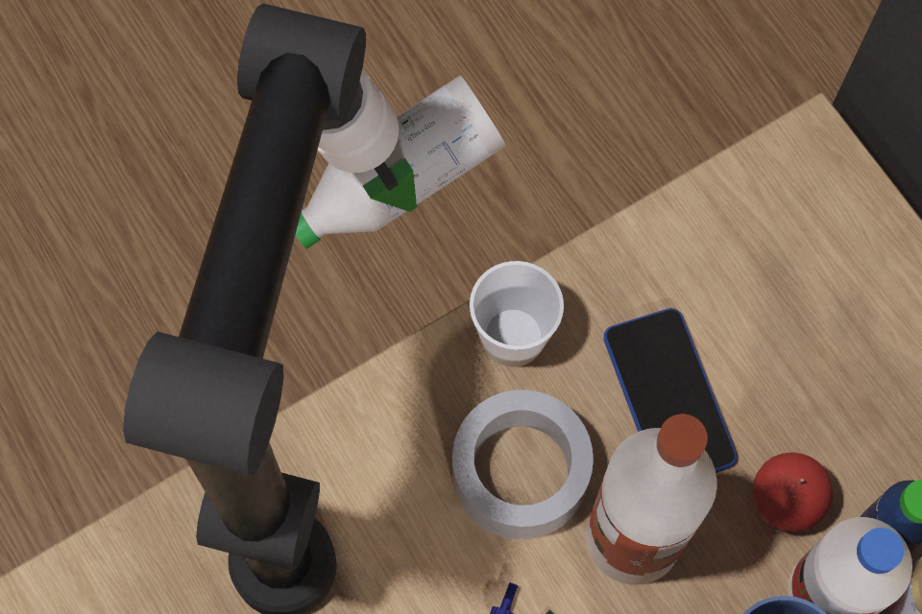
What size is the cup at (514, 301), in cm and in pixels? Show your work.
True size ≈ 7.8 cm
Edge pixels: (499, 264), (537, 355)
Size in pixels = √((537 − 499)² + (355 − 264)²) = 99 px
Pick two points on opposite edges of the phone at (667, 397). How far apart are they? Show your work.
True size ≈ 6.8 cm
Edge pixels: (631, 412), (708, 382)
Size in pixels = √((708 − 631)² + (412 − 382)²) = 83 px
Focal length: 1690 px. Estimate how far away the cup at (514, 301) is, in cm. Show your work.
Distance = focal length × true size / size in pixels = 1690 × 7.8 / 99 = 133.2 cm
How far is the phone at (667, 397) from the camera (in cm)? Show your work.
Distance = focal length × true size / size in pixels = 1690 × 6.8 / 83 = 138.5 cm
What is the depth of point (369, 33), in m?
2.385
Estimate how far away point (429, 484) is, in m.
1.350
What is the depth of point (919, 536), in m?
1.250
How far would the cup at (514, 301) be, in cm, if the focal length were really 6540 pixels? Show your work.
Distance = focal length × true size / size in pixels = 6540 × 7.8 / 99 = 515.3 cm
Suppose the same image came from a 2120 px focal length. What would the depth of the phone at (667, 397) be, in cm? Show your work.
Distance = focal length × true size / size in pixels = 2120 × 6.8 / 83 = 173.7 cm
